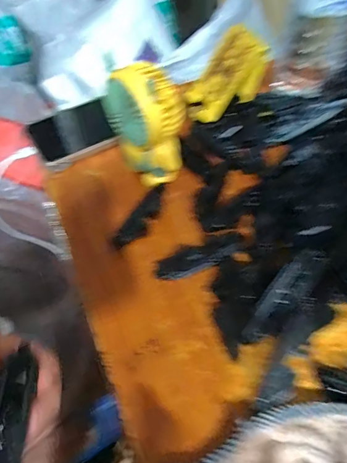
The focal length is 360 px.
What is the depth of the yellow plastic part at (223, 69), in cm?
38.5
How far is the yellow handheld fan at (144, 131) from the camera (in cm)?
32.3
